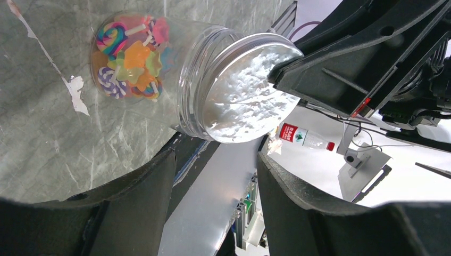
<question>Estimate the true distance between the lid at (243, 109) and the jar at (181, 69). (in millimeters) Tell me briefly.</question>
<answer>The straight-line distance between the lid at (243, 109) and the jar at (181, 69) is 47 mm.</answer>
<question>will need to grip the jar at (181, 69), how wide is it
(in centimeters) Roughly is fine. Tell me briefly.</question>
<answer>To fit around the jar at (181, 69), the fingers should spread 8 cm.</answer>
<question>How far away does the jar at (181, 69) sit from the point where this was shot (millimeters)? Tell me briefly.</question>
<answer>The range from the camera to the jar at (181, 69) is 141 mm.</answer>
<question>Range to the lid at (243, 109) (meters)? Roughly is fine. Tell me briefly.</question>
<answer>The camera sees the lid at (243, 109) at a depth of 0.15 m.</answer>
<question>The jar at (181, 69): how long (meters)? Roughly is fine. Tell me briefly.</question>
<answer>End to end, the jar at (181, 69) spans about 0.15 m.</answer>
